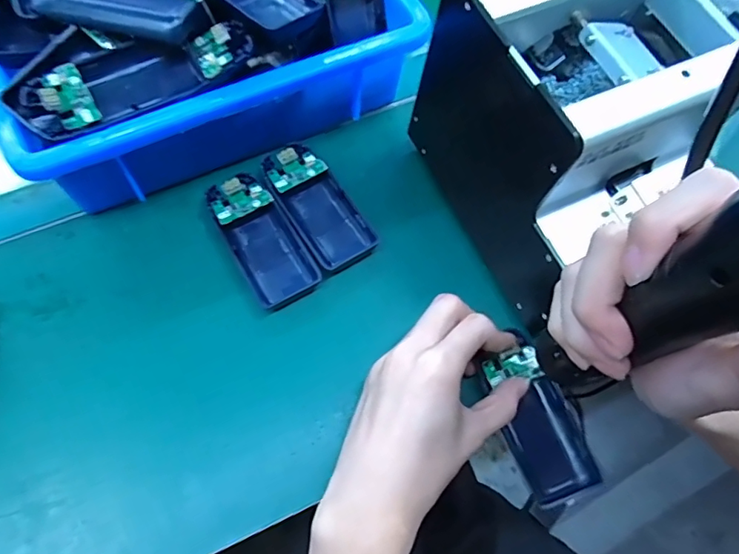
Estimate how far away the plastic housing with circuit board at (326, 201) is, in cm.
36.8
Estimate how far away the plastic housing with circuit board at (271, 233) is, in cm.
35.9
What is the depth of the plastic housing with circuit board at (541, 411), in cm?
31.4
